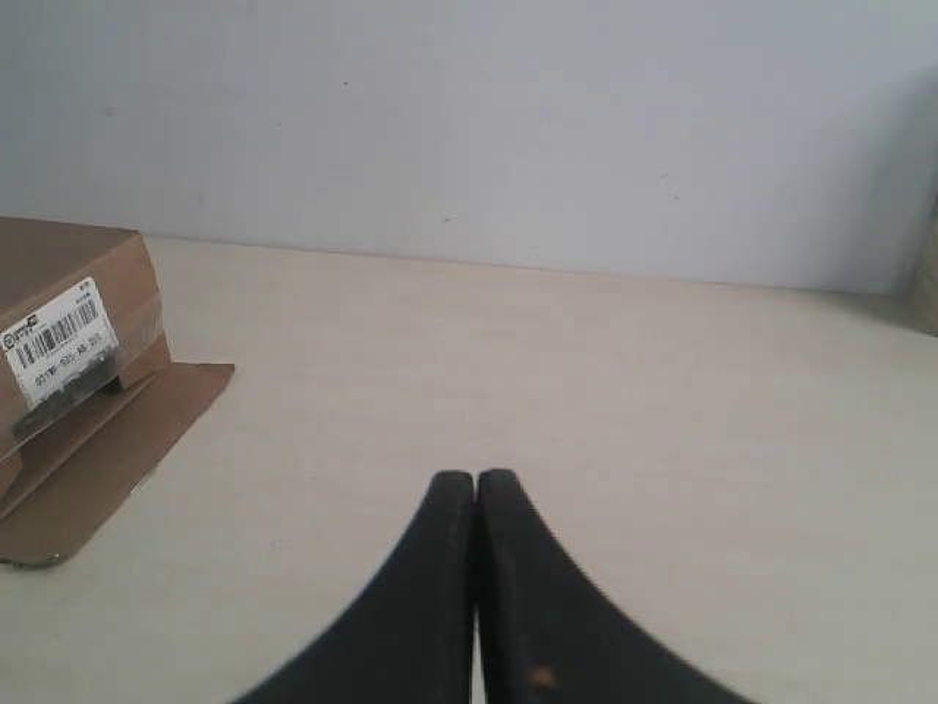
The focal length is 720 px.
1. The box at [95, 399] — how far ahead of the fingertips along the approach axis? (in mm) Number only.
321
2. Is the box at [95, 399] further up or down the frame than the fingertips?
up
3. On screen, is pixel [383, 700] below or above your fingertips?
below
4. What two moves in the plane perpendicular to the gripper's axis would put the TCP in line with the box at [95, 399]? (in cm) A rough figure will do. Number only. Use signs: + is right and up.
[-23, -14]
